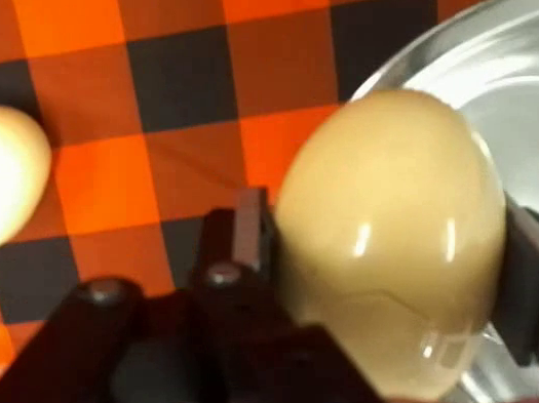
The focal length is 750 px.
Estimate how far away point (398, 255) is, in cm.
13.0
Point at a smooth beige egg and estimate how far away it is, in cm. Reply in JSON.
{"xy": [391, 195], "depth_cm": 13.0}
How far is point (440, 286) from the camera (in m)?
0.13
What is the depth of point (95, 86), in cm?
30.2
